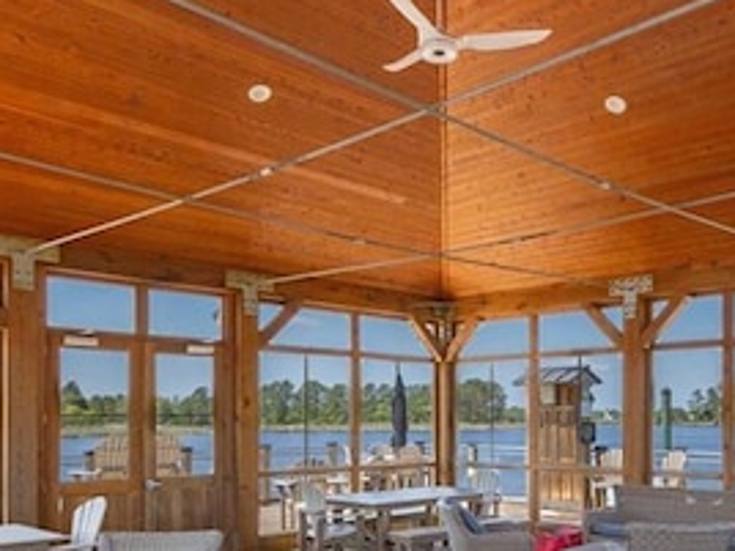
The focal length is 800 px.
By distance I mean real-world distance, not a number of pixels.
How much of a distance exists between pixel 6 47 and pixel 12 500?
13.8ft

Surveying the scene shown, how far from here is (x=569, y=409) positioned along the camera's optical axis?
34.3 feet

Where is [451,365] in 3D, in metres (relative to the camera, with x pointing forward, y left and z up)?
(11.68, -1.26, -1.34)

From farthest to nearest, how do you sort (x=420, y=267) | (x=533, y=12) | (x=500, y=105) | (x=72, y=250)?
(x=420, y=267), (x=72, y=250), (x=500, y=105), (x=533, y=12)

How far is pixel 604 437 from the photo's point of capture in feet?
33.1

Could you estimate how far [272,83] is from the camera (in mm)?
6783

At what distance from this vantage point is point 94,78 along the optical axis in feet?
20.9

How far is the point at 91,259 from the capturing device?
8809 mm

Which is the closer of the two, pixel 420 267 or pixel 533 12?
pixel 533 12

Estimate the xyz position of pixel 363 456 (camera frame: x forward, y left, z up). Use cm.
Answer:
(1076, 3, -245)

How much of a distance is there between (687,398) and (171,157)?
6171 mm

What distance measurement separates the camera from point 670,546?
521 centimetres

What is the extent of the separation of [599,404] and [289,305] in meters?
4.20

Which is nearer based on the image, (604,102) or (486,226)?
(604,102)

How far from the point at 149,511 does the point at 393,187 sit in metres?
4.36

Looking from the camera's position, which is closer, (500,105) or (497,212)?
(500,105)

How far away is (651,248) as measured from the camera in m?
8.74

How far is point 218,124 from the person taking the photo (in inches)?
280

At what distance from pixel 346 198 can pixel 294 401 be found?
3.01 meters

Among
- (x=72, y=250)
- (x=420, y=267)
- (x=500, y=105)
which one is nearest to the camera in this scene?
(x=500, y=105)

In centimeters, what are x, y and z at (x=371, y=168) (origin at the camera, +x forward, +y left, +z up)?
(821, -10, 101)

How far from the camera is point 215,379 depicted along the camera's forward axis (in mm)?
9745

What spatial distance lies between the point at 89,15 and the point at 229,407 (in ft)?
16.5
